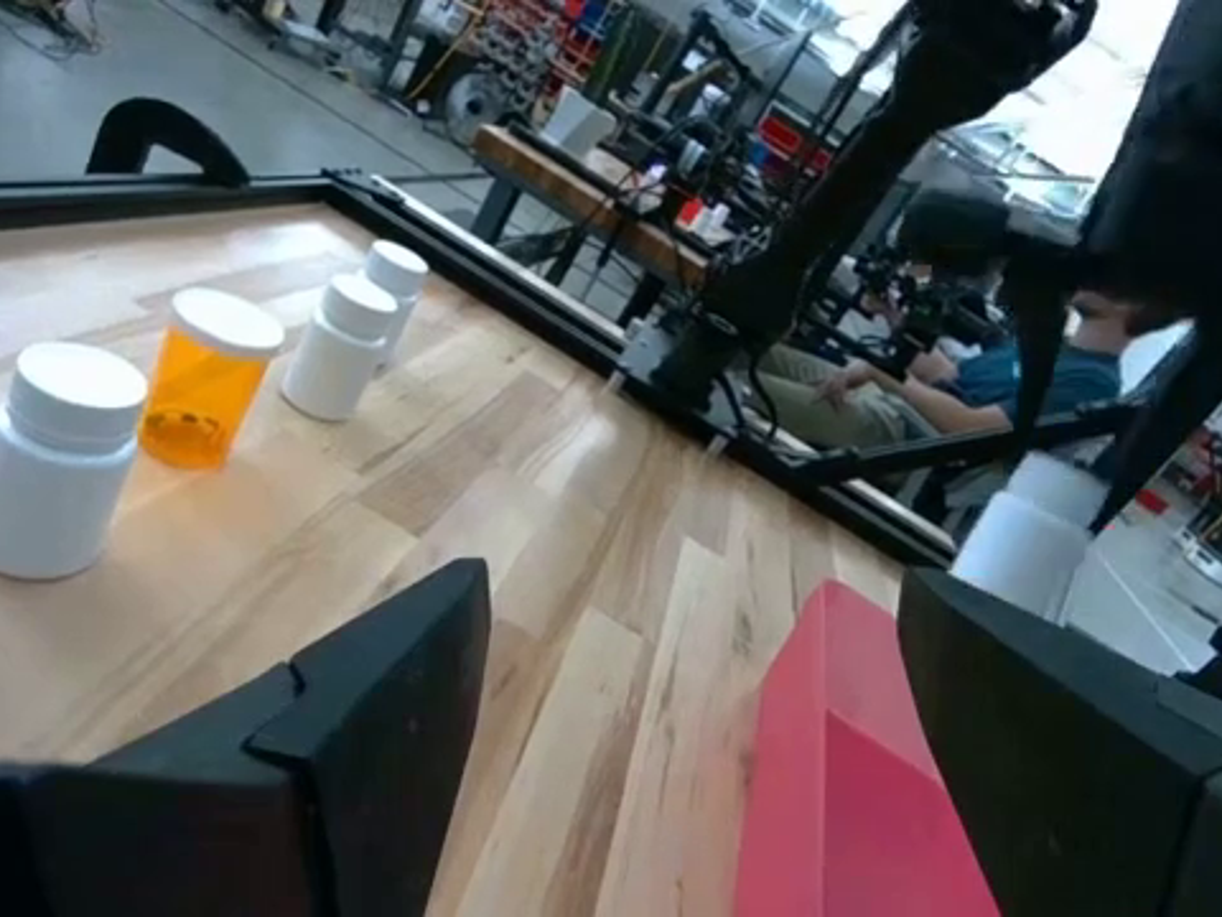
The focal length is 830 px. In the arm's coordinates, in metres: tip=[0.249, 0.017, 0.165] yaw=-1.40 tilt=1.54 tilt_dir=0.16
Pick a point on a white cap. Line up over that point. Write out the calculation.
White cap: at (222, 319)
Spot straight below the gripper: below the image
Offset right in the image ≈ -0.150 m
Offset up in the image ≈ 0.241 m
Image right, in the arm's axes = (cos(yaw), sin(yaw)) = (cos(-1.40), sin(-1.40)) = (0.170, -0.985)
Image up, in the arm's axes = (-sin(yaw), cos(yaw)) = (0.985, 0.170)
Move = offset right × image right + offset up × image up = -0.150 × (0.170, -0.985) + 0.241 × (0.985, 0.170) = (0.212, 0.189) m
New position = tip + move = (0.249, 0.017) + (0.212, 0.189) = (0.461, 0.206) m
Distance to move = √(0.212² + 0.189²) = 0.284 m
Lined up to begin with (within 0.02 m)? 0.284 ≥ 0.02, so no
